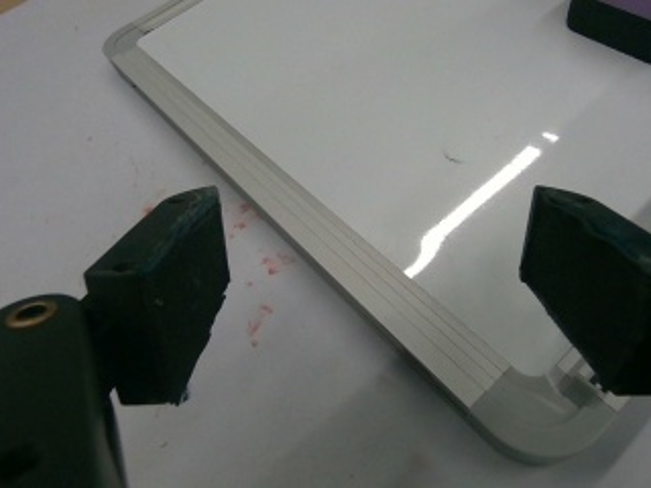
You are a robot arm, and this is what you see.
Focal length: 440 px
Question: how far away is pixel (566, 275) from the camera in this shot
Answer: About 9.0 cm.

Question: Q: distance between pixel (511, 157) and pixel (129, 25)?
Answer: Around 23.4 cm, point to point.

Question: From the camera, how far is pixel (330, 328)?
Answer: About 14.6 cm from the camera.

